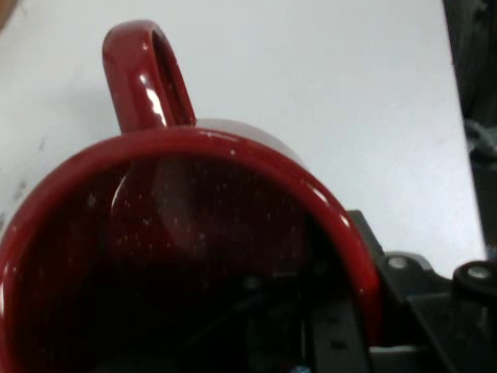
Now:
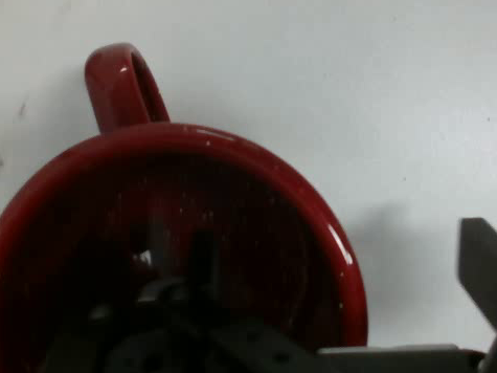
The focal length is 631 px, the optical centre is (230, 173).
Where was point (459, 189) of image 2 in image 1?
[372, 209]
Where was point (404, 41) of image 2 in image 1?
[330, 98]
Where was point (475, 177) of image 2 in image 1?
[383, 201]
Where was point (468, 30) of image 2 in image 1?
[377, 91]
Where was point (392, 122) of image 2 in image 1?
[322, 158]
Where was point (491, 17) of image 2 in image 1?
[394, 82]
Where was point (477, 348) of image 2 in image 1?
hidden
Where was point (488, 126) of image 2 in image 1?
[392, 162]
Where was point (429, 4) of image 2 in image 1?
[348, 72]
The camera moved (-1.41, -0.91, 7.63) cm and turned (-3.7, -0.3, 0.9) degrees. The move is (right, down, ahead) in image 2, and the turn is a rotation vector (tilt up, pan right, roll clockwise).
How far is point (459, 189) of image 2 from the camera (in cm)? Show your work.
Match in image 1: (372, 209)
Lens distortion: small
With the camera's turn undone = (372, 209) rotated by (3.7, 0.3, -0.9) degrees = (375, 166)
Shift in x = 375 − 459 = -84 px
Pixels from centre = 375 − 230 = 145 px
Depth = (focal length × move right − pixels from centre × move ahead) / shift = (631 × (-1.41) − 145 × 7.63) / (-84) = (-889.71 − 1106.35) / (-84) = -1996.06 / (-84) = 23.8 cm
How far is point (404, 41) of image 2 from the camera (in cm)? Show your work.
Match in image 1: (330, 98)
Lens distortion: small
With the camera's turn undone = (330, 98) rotated by (3.7, 0.3, -0.9) degrees = (333, 55)
Shift in x = 333 − 404 = -71 px
Pixels from centre = 333 − 230 = 103 px
Depth = (focal length × move right − pixels from centre × move ahead) / shift = (631 × (-1.41) − 103 × 7.63) / (-71) = (-889.71 − 785.89) / (-71) = -1675.6 / (-71) = 23.6 cm
